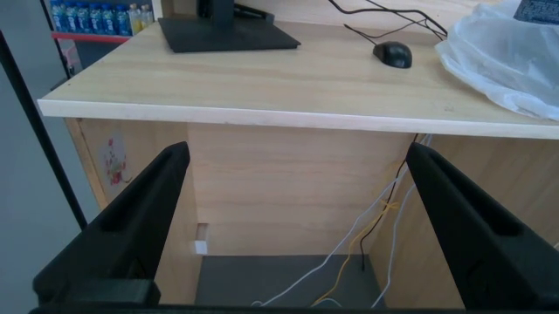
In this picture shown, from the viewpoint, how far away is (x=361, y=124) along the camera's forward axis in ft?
1.058

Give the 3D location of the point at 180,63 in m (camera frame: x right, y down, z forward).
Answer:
(-0.142, -0.146, 0.410)

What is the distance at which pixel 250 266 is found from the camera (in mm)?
1218

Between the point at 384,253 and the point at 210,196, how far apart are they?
737 mm

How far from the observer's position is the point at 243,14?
0.653 m

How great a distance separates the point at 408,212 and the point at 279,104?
85.4 cm

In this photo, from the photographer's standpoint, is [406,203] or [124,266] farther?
[406,203]

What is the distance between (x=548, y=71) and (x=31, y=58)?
2.119 m

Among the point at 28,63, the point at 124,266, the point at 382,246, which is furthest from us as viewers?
the point at 28,63

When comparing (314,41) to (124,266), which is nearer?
(124,266)

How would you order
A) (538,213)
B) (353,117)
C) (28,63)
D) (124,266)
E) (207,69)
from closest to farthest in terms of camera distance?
(124,266), (353,117), (207,69), (538,213), (28,63)

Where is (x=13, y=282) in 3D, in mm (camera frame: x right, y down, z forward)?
(-990, 441, 1059)

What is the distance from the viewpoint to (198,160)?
93.1cm

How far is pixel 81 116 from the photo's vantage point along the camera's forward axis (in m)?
0.303

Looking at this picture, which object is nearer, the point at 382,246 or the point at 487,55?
the point at 487,55

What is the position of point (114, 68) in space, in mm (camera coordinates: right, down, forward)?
(-217, -127, 374)

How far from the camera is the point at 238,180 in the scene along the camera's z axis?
1001mm

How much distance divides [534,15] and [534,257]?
0.523 m

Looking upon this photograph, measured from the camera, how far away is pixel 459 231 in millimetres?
94

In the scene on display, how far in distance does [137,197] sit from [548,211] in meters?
0.750

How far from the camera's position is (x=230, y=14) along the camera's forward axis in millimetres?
536

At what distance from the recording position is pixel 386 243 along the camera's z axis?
1.148 m

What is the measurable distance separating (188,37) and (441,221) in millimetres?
496
